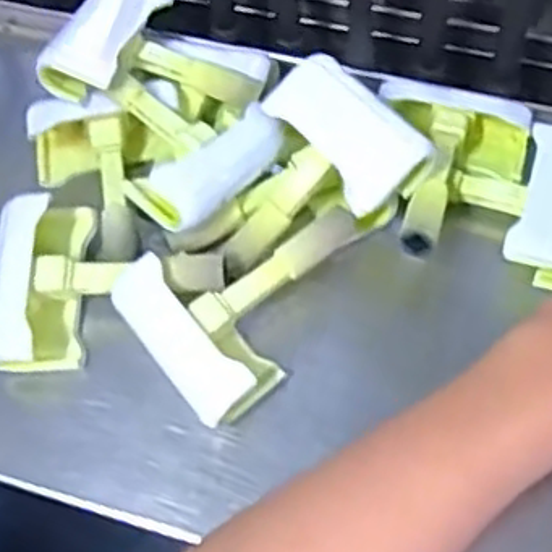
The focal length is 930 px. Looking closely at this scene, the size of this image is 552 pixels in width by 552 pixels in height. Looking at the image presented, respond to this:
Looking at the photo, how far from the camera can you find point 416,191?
41.4cm

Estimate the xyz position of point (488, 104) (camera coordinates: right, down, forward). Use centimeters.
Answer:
(10.4, -8.4, 44.7)

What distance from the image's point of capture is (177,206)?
413 mm

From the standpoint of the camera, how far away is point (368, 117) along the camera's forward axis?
0.408 metres

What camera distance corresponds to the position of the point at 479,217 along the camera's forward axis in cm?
45.3

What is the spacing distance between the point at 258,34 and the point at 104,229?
0.152 meters

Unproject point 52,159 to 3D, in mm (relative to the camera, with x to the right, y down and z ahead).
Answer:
(-114, -60, 474)

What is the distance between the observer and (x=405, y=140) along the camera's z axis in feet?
1.326

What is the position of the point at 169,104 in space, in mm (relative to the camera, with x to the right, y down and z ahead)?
(-53, -86, 457)

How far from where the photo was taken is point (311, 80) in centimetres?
41.6

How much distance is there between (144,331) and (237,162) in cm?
8.9

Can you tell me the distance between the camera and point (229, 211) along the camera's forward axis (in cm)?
43.3

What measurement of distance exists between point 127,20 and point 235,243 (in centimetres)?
13.7

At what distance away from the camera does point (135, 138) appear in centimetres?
47.7

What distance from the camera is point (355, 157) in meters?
0.410
